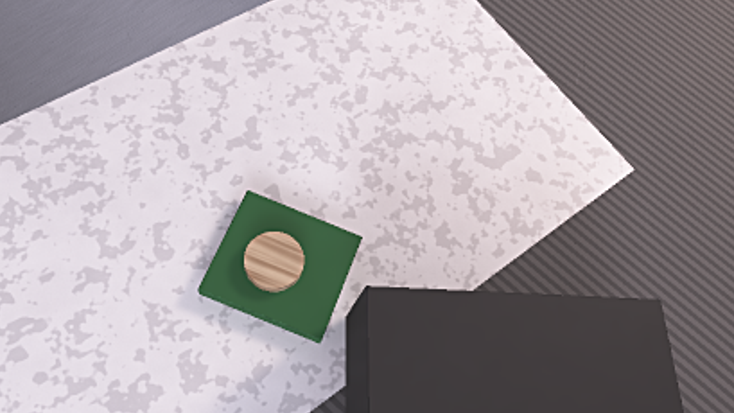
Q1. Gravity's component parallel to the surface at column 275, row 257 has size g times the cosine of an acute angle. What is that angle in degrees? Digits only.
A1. 90

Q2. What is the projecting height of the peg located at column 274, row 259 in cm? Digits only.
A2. 0.8

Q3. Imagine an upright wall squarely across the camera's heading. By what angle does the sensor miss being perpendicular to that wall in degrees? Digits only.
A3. 27

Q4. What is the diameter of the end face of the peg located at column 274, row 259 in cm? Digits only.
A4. 3.9

